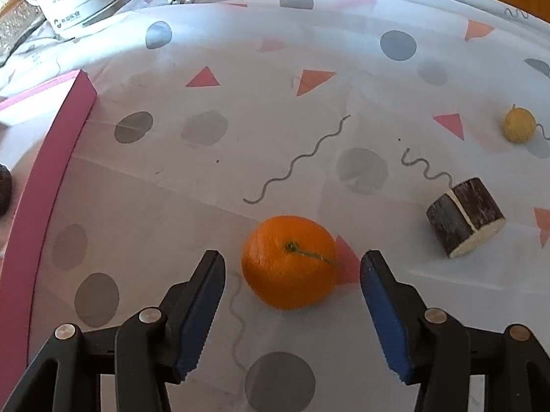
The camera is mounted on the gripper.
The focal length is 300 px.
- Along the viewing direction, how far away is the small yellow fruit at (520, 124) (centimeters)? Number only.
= 17
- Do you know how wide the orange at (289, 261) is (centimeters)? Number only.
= 4
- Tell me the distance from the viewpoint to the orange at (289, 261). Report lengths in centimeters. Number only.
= 11
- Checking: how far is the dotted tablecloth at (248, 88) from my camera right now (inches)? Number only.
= 8
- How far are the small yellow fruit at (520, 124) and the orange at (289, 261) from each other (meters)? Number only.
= 0.18
